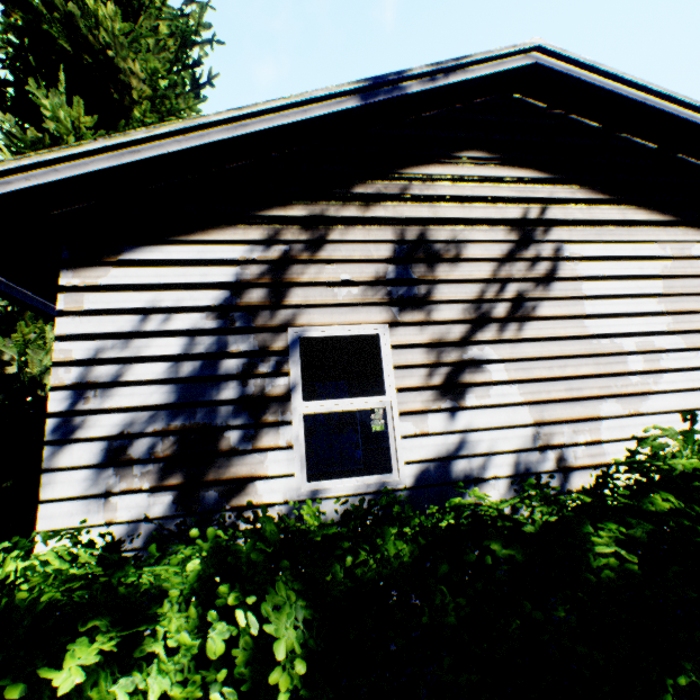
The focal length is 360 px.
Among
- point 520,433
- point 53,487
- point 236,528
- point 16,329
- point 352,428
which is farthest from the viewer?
point 352,428

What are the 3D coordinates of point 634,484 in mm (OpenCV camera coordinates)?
(2430, 1150, 3099)

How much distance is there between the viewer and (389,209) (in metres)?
4.07

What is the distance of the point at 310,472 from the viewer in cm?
1282

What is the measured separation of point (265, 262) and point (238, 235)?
0.40 metres

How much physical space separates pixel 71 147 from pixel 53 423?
92.7 inches

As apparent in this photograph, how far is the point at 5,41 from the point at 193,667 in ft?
48.4

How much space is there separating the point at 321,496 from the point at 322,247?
251cm

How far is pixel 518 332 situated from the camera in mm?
3989

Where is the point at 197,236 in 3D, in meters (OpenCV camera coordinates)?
(-1.56, -1.15, 3.66)

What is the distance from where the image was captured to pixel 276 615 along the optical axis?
1.46 metres

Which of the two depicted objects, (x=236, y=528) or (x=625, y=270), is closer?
(x=236, y=528)

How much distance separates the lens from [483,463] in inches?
142

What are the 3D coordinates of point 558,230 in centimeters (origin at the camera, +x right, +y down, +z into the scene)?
(254, -146, 437)

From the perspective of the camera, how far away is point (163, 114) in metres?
10.7

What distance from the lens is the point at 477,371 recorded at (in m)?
3.82

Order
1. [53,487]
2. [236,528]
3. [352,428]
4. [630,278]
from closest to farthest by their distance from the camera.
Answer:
1. [236,528]
2. [53,487]
3. [630,278]
4. [352,428]

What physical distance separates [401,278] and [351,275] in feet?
1.79

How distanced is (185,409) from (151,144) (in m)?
2.42

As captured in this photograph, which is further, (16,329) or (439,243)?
(16,329)

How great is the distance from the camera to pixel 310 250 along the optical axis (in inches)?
150

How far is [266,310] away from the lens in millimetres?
3607

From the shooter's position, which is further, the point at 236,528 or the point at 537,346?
the point at 537,346
